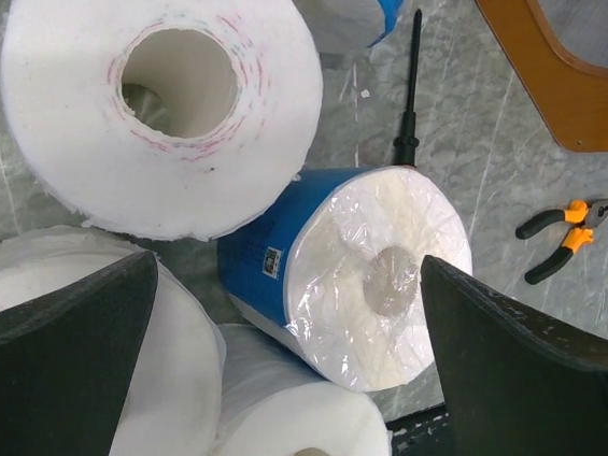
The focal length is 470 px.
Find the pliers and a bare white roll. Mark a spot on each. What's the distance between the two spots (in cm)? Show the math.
Pliers: at (587, 214), depth ~ 46.0 cm
Bare white roll: at (171, 20), depth ~ 15.7 cm
Difference in the image plane ~ 33.3 cm
Depth difference = 46.0 - 15.7 = 30.3 cm
Total distance = sqrt(difference in the image plane**2 + depth difference**2) = sqrt(33.3**2 + 30.3**2) = 45.0 cm
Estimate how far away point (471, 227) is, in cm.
39.8
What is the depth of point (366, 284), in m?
0.22
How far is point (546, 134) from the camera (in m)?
0.44
